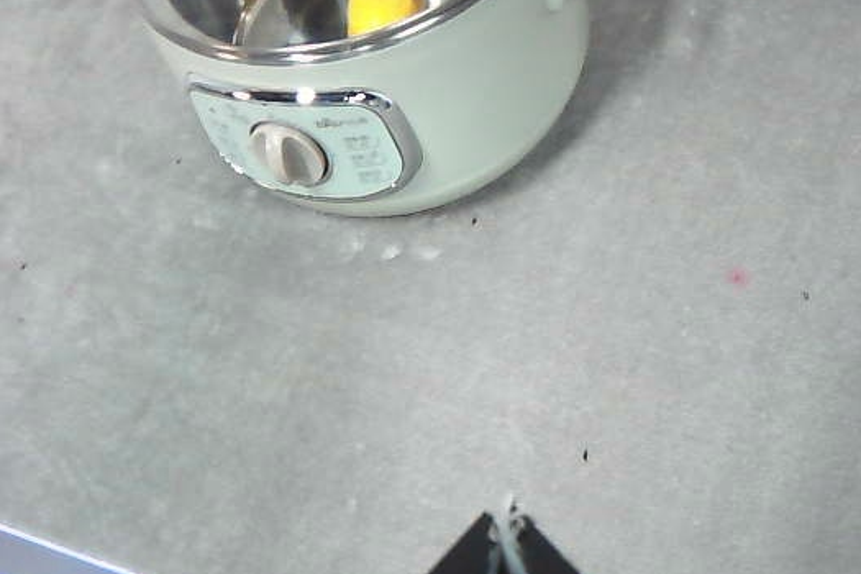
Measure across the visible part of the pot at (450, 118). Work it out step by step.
Physical size ≈ 20.2 cm
Edge pixels: (192, 106), (564, 106)
Size in the image = 564 − 192 = 372 px
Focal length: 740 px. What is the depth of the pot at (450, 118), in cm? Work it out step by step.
Depth = focal length × physical size ÷ size in the image = 740 × 20.2 ÷ 372 = 40.2 cm
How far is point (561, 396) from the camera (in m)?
0.40
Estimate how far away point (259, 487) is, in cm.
40.1
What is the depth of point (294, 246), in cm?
46.1
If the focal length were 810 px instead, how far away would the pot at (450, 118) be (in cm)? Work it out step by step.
Depth = focal length × physical size ÷ size in the image = 810 × 20.2 ÷ 372 = 44.0 cm
